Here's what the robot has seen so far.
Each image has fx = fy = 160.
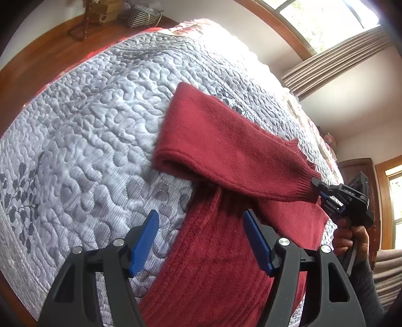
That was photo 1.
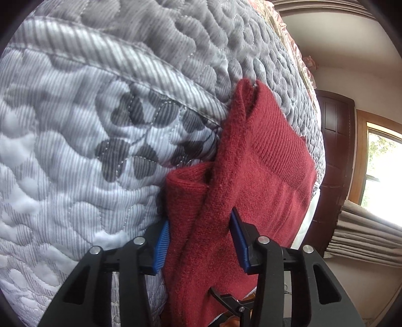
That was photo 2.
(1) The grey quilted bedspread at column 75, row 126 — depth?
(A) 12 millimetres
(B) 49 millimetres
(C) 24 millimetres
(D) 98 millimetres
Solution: (B)
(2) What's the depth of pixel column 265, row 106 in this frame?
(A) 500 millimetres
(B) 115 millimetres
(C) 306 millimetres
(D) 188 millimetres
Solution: (B)
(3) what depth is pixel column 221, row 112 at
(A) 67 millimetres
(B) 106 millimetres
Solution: (B)
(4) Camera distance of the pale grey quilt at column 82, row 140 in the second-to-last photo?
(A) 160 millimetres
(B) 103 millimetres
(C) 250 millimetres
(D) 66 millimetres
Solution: (A)
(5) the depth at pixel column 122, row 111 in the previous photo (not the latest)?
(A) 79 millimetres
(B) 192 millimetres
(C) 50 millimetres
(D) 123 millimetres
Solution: (B)
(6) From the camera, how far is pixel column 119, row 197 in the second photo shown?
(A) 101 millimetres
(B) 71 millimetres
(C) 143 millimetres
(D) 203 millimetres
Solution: (B)
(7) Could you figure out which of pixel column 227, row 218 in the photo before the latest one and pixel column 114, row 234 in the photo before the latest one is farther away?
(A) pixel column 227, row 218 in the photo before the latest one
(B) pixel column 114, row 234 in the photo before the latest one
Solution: (A)
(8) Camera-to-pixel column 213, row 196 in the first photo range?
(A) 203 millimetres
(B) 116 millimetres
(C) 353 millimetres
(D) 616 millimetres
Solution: (A)
